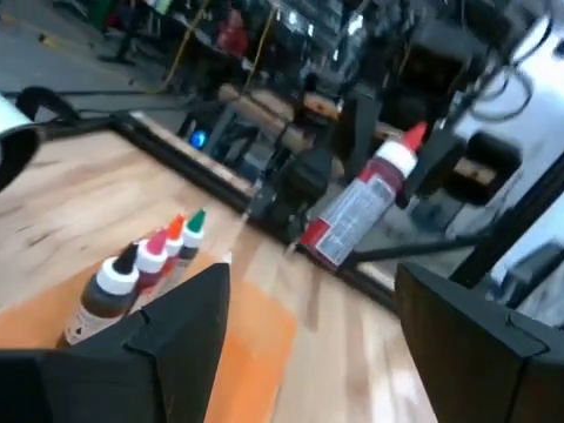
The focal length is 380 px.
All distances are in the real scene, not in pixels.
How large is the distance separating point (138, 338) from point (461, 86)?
1.012 ft

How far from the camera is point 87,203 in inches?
19.67

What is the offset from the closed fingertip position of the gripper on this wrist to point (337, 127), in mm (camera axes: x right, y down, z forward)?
(38, -92, 217)

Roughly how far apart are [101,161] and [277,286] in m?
0.35

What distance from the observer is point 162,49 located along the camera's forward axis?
4.40 m

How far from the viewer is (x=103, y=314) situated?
284mm

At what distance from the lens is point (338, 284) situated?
736 millimetres

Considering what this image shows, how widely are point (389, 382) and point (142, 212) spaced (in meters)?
0.44

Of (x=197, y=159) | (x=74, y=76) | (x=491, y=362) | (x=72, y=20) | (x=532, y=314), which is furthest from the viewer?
(x=72, y=20)

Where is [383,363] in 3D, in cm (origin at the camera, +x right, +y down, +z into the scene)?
(15.8, 23.6, 58.7)

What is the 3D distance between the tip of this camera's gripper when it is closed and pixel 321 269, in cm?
65.3

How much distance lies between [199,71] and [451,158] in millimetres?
4014

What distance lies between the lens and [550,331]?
0.213 feet

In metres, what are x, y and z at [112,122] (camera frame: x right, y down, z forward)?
(-0.325, -0.170, 0.725)

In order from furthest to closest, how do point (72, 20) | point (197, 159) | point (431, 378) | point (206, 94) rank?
point (72, 20), point (206, 94), point (197, 159), point (431, 378)

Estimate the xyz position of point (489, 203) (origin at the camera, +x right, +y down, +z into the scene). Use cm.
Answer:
(17.6, -0.6, 32.2)

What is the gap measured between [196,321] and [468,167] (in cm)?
29.9

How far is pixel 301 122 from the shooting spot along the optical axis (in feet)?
1.16

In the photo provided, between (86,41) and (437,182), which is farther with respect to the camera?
(86,41)

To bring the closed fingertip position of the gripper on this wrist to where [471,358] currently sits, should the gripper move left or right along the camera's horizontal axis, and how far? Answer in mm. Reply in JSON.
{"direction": "right", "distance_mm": 25}

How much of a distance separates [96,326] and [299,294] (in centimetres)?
37.8

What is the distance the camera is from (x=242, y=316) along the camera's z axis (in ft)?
1.44

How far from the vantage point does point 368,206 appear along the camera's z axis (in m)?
0.26

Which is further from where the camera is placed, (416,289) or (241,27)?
(241,27)

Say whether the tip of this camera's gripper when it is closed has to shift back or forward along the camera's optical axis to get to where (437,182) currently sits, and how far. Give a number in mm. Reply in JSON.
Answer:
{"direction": "forward", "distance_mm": 200}

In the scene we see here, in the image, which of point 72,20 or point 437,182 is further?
point 72,20

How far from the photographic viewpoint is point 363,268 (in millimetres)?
820
